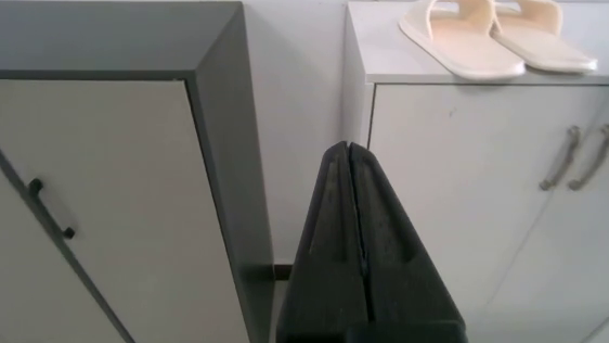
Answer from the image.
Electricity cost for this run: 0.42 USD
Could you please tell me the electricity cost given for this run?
The electricity cost given is 0.42 USD.
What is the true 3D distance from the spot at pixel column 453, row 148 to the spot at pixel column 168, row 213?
29.2 centimetres.
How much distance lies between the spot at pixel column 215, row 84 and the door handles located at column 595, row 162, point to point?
35.1 centimetres.
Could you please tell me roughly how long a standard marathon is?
About 42.2 kilometres
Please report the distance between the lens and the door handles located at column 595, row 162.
30.0 centimetres.
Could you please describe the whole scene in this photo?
Two low cabinets stand against a white wall with a narrow gap between them; the left one has a grey top and side with pale doors, and the right one is white. A pair of cream slippers rests on top of the right cabinet. A dark two-fingered gripper points into the scene from the bottom of the view.
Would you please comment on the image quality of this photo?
The photo is evenly lit but slightly soft, with little fine detail.
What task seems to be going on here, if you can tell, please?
Unclear; possibly approaching the cabinets
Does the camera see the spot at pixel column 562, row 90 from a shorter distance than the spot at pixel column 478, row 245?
Yes.
